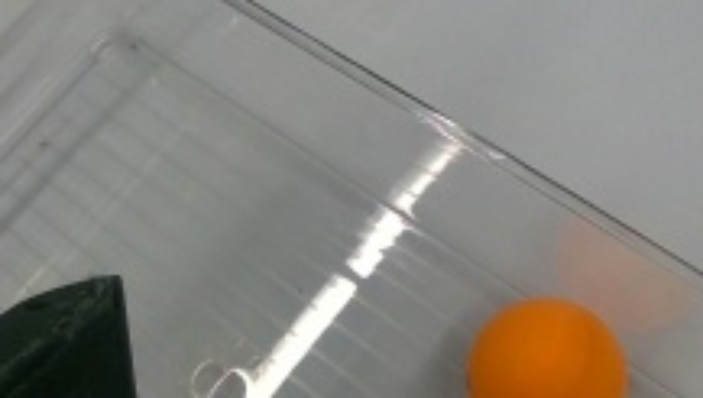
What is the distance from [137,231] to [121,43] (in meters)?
0.080

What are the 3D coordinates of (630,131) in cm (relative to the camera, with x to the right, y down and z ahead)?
(9.1, -2.2, 22.5)

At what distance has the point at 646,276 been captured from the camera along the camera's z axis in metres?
0.206

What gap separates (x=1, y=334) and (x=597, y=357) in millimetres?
130

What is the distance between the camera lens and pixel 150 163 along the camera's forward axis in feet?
0.844

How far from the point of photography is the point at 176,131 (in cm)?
26.0

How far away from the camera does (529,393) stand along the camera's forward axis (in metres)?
0.160

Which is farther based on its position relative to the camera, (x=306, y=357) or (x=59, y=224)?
(x=59, y=224)

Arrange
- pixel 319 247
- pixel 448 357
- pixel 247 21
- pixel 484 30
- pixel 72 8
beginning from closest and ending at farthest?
pixel 448 357
pixel 319 247
pixel 484 30
pixel 247 21
pixel 72 8

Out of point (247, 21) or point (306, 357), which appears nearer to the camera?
point (306, 357)

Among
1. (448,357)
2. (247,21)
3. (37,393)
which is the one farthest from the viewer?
(247,21)

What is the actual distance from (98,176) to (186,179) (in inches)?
1.31

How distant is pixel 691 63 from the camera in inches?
9.07

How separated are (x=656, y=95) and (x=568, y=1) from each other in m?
0.048

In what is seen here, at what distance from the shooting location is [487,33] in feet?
0.825

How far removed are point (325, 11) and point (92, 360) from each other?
0.212 meters

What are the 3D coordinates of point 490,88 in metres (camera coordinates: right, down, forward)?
(0.048, -0.038, 0.242)

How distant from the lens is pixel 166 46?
0.915ft

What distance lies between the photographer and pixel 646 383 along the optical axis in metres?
0.193

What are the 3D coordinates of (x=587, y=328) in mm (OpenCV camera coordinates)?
(57, 31, 163)

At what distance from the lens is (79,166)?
0.864ft

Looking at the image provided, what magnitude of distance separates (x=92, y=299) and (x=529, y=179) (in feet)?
0.558
